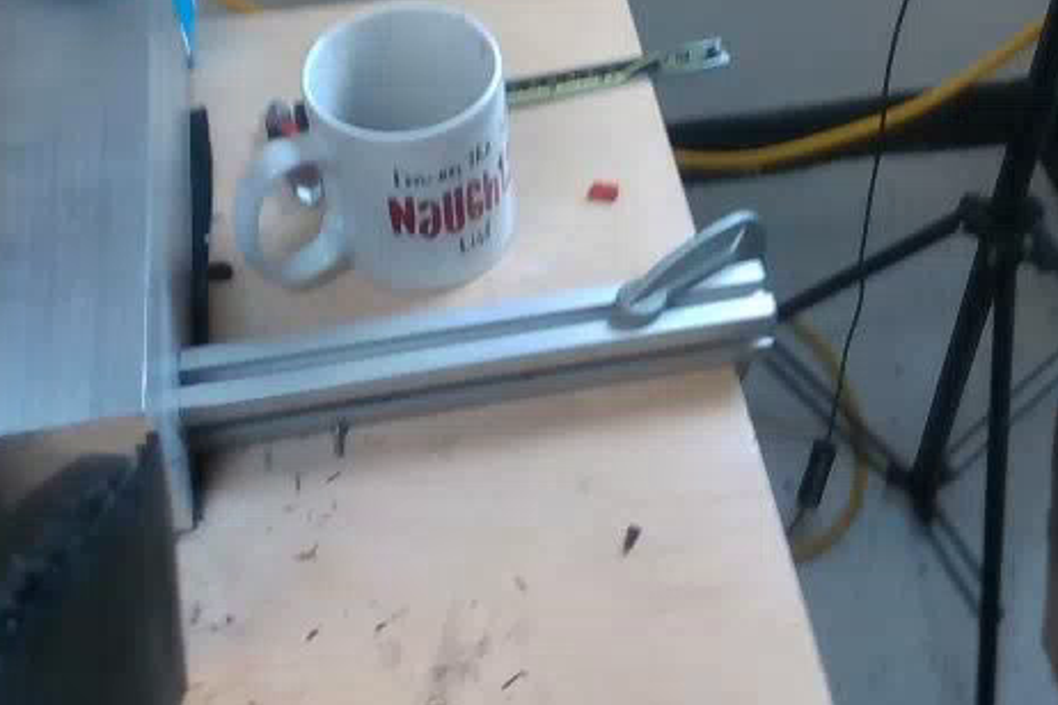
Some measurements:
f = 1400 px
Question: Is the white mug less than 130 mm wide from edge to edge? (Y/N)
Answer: Y

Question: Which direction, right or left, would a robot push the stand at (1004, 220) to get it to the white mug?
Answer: left

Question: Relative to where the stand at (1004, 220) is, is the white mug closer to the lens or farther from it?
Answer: closer

